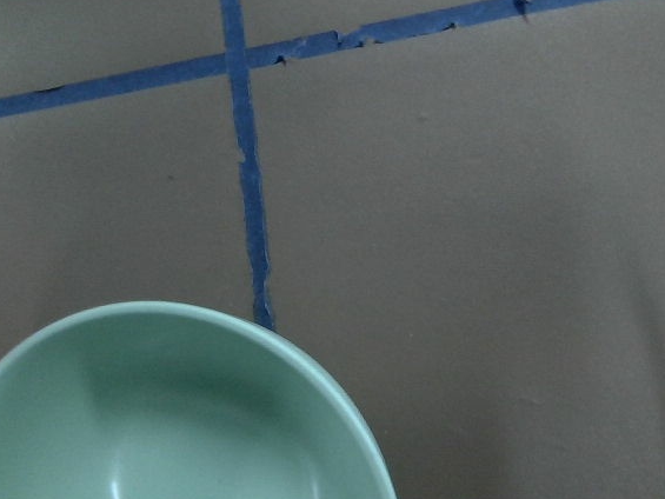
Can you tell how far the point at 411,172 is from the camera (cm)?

23.5 cm

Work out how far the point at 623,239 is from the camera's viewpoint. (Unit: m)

0.217 m

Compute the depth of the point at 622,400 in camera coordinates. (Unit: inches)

8.4 in

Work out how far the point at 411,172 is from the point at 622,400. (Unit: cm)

12.6 cm

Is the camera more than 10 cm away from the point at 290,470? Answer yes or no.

yes

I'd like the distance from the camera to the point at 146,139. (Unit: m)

0.259 m

